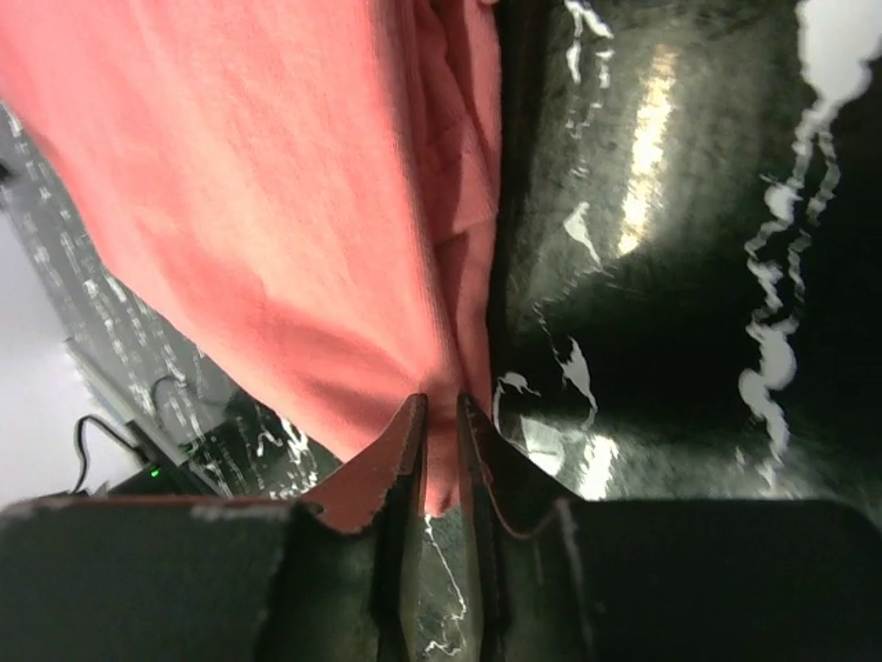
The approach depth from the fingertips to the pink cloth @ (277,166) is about 2.8 centimetres.
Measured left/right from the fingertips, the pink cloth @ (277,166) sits 3.7 centimetres to the left.
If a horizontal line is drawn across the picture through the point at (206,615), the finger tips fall above it.
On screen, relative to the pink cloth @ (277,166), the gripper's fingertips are lower.
